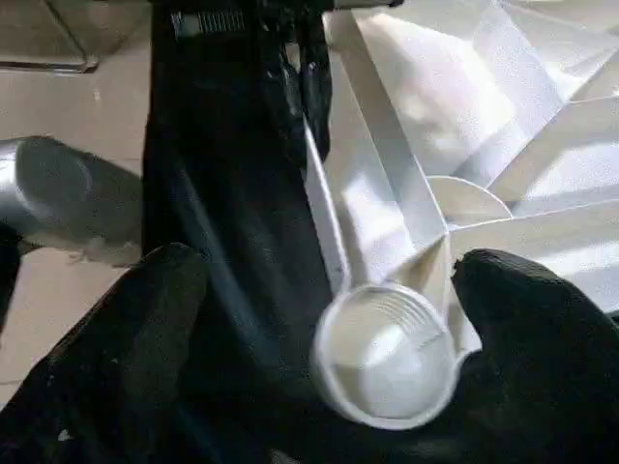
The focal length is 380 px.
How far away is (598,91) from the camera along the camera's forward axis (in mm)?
280

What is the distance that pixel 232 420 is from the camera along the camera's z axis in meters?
0.16

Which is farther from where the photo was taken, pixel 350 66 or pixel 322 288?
pixel 350 66

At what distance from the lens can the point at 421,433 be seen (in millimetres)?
167

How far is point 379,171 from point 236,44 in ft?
0.43

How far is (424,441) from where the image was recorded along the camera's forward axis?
166 mm

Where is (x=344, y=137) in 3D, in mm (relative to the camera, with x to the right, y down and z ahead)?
(24, -64, 247)

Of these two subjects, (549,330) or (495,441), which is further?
(495,441)

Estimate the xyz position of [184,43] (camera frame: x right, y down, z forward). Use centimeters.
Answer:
(-8.2, -13.0, 25.3)

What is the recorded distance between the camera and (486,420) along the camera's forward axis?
0.17 meters

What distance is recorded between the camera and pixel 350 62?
26.4 centimetres

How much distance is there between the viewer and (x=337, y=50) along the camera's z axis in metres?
0.28

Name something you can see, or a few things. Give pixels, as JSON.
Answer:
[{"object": "round corner socket", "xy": [388, 363]}]

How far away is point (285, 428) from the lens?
0.16 m

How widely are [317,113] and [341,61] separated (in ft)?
0.34

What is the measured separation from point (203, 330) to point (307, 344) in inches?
1.86

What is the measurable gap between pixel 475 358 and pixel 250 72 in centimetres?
21.5

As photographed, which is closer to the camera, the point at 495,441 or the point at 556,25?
the point at 495,441
